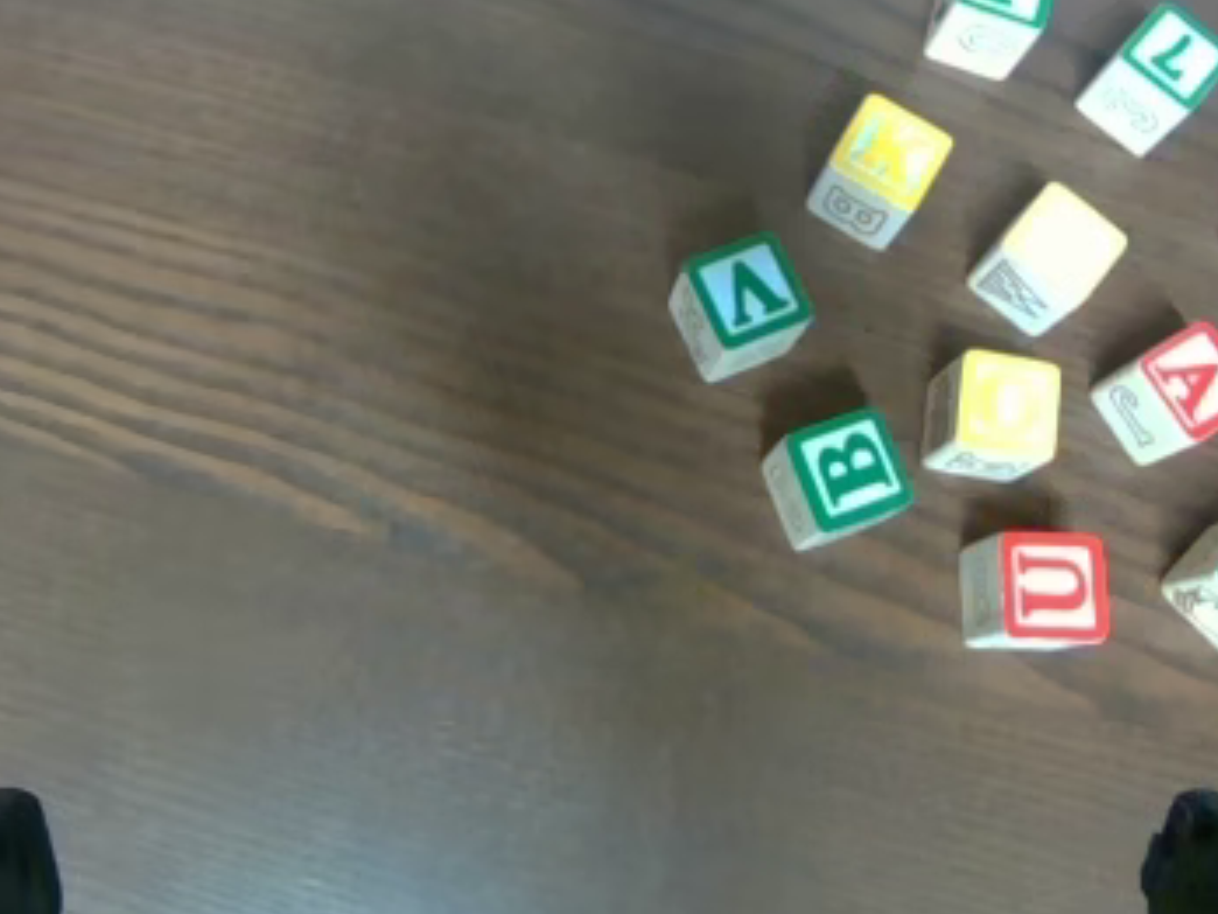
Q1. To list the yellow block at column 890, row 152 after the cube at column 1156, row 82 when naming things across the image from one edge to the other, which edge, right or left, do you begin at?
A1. right

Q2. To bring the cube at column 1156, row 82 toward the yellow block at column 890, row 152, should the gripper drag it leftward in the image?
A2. yes

